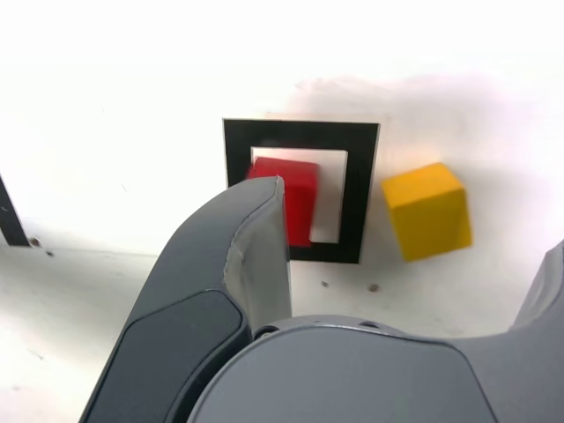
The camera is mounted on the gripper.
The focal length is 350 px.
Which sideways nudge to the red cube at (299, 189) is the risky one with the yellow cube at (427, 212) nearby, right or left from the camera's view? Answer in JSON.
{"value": "right"}

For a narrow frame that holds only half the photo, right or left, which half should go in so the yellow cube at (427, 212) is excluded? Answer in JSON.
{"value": "left"}

